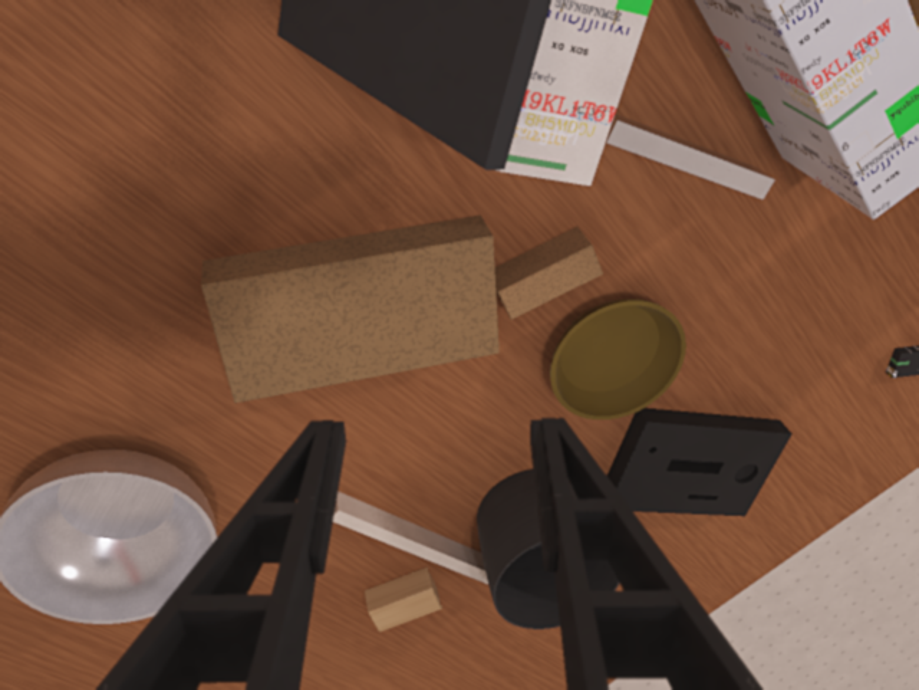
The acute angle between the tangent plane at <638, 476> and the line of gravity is 90°.
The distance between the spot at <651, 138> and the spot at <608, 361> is 0.16 meters.
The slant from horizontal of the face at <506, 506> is 84°.
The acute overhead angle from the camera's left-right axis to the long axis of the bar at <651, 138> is 23°.
